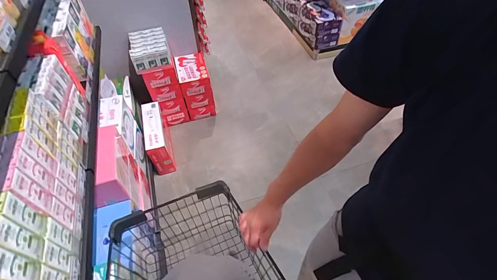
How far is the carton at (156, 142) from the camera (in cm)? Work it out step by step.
Edges: (150, 102), (163, 175)
Actual size ≈ 44.7 cm
Apparent size = sqrt((163 - 150)^2 + (175 - 102)^2) = 74 px
Focal length ≈ 270 px
Distance from the camera = focal length * actual size / apparent size = 270 * 44.7 / 74 = 163.1 cm
